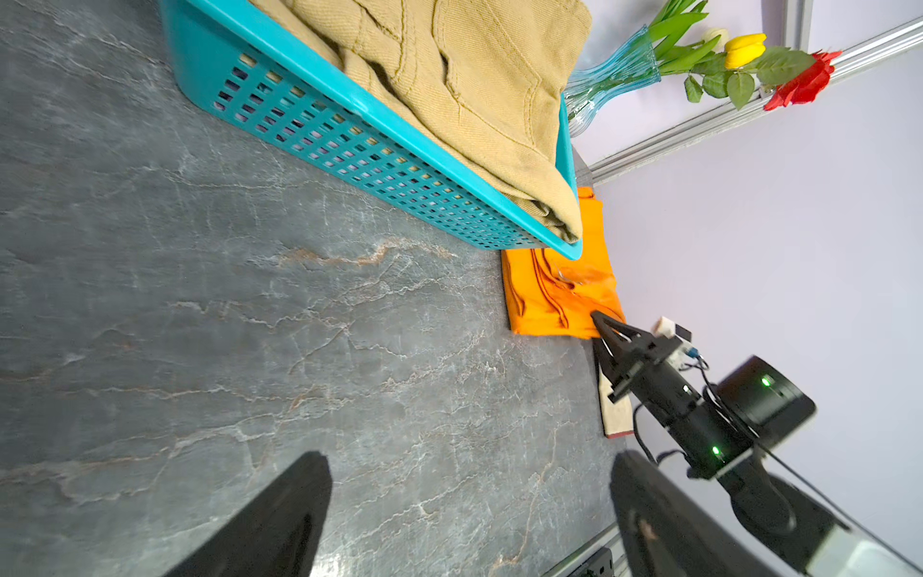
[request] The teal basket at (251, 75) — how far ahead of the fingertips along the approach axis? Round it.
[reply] It's 11 centimetres.
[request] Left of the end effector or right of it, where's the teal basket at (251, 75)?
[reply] Left, no doubt.
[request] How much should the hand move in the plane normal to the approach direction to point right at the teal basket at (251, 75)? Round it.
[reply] It's 10 centimetres left and 10 centimetres up.
